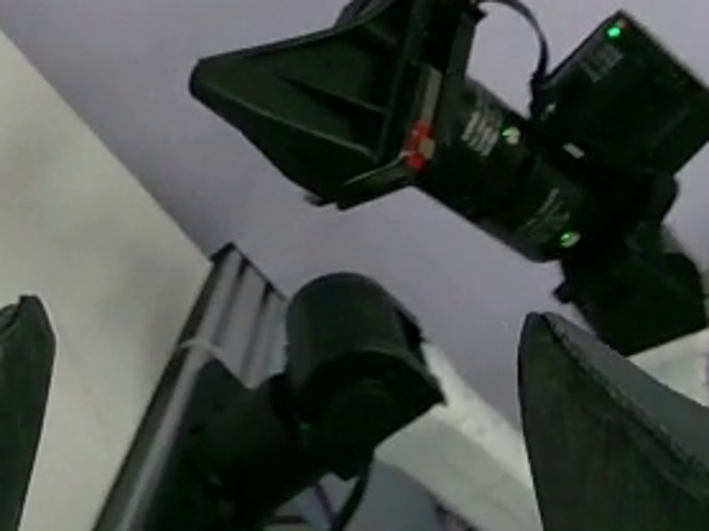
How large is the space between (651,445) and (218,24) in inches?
28.12

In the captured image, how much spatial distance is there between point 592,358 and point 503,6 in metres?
0.681

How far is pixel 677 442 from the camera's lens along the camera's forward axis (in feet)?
0.310

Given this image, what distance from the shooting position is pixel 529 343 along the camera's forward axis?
0.483 feet

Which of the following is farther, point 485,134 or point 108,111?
point 108,111

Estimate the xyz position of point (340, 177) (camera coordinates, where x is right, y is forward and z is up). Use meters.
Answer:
(-0.006, 0.415, 0.037)

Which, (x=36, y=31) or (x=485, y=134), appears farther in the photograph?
(x=36, y=31)

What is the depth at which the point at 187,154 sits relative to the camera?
80.6 centimetres

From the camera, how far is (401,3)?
430 mm

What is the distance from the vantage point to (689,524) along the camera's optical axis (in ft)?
0.276

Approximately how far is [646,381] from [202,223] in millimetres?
733

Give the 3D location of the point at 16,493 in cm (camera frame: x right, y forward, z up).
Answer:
(-4.6, 13.7, -3.1)

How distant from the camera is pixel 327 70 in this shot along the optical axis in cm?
40.8

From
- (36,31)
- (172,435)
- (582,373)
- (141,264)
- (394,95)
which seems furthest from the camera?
(36,31)

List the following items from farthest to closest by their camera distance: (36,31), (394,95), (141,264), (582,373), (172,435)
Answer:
(36,31)
(141,264)
(172,435)
(394,95)
(582,373)

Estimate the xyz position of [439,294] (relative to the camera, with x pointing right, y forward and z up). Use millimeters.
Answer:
(72, 857, -24)

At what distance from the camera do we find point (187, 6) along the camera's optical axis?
0.760m

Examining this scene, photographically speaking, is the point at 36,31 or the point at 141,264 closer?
the point at 141,264

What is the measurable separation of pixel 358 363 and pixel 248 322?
11.00 inches

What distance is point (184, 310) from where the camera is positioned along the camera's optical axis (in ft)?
2.275

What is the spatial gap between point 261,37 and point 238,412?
0.341m

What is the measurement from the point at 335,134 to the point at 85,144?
37.0 centimetres

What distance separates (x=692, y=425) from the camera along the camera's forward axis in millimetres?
100
